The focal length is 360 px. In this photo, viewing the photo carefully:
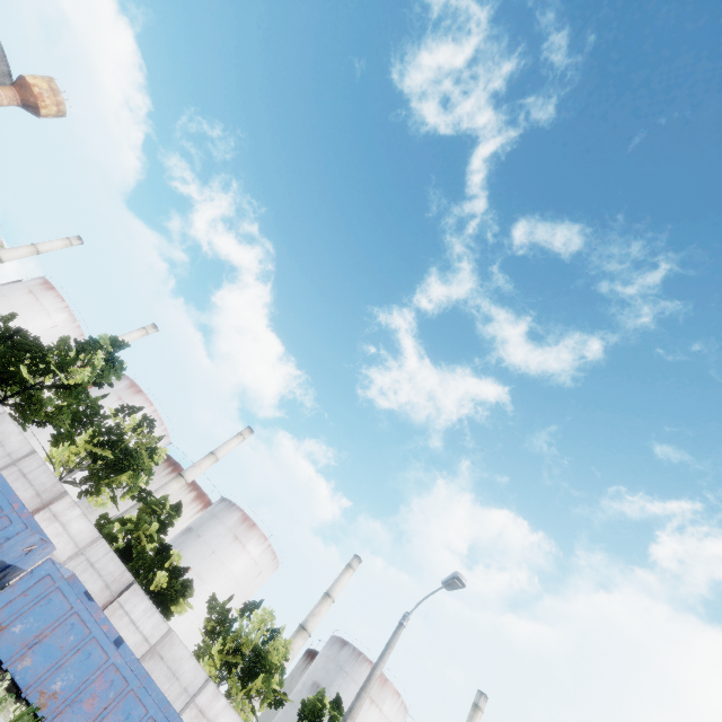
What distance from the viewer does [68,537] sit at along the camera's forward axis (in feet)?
58.4

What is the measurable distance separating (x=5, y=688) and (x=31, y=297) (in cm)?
6038

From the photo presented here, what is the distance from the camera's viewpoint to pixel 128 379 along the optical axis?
5281 centimetres

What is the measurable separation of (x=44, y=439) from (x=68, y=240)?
3553cm

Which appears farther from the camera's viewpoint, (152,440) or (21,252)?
(21,252)

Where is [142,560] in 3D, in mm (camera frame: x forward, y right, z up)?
(23125, -13983, -12755)

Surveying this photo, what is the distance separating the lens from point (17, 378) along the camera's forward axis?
21.9 m

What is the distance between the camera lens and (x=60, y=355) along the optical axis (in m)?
24.6

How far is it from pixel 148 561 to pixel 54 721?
14071mm

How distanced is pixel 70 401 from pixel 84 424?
265 cm

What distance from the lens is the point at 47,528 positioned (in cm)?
1770

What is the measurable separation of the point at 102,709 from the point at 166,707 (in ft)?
15.5

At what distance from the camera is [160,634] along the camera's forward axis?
17.1 meters

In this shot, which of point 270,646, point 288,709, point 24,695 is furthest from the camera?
point 288,709

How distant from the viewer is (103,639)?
11.5 metres

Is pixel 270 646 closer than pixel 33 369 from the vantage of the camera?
Yes

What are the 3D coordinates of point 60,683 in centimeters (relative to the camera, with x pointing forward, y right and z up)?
(1070, -891, -954)

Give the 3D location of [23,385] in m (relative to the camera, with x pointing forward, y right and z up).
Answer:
(24.39, -22.83, -1.64)

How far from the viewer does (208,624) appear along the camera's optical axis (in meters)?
23.1

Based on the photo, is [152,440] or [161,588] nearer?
[161,588]

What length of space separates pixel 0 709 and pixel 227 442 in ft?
148

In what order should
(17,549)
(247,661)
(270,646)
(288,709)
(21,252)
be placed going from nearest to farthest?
(17,549) < (270,646) < (247,661) < (288,709) < (21,252)

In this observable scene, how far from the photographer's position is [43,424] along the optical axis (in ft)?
75.6
